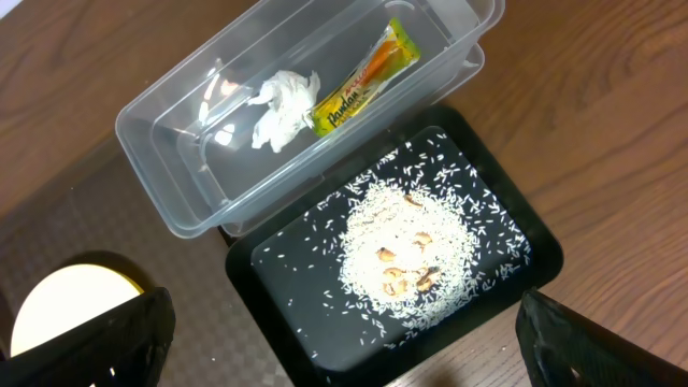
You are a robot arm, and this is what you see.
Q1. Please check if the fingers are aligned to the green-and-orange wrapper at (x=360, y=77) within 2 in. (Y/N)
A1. Y.

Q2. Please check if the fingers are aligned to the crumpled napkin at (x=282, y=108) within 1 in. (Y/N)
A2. N.

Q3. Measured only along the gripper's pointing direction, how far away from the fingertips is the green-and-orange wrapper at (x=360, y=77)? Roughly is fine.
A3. 29 cm.

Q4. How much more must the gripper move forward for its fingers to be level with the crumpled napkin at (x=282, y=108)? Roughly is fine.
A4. 29 cm.

